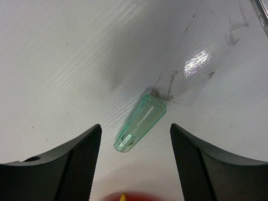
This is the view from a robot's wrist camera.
Only counting the approach direction, the pastel green highlighter at [140, 122] is forward of the fingertip plane by 13 mm.
With respect to the gripper tips, the lateral displacement of the pastel green highlighter at [140, 122] is 5 mm right.
